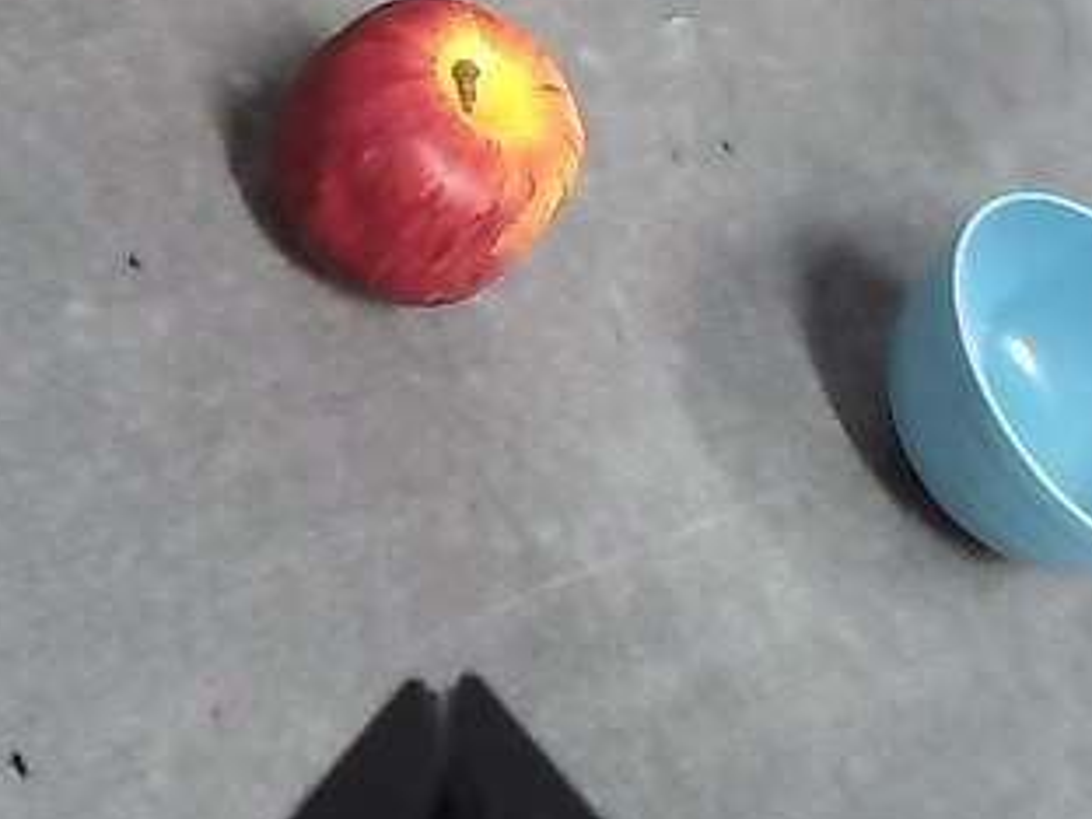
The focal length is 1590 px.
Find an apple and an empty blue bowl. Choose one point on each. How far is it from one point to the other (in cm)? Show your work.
Apple: pixel (428, 148), depth: about 37.0 cm
Empty blue bowl: pixel (1076, 383), depth: about 52.4 cm
Difference across the image: about 21.9 cm
Depth difference = 52.4 - 37.0 = 15.4 cm
Distance = sqrt(difference across the image^2 + depth difference^2) = sqrt(21.9^2 + 15.4^2) = 26.8 cm
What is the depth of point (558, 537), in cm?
41.2
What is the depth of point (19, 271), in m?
0.369
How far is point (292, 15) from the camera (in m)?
0.448
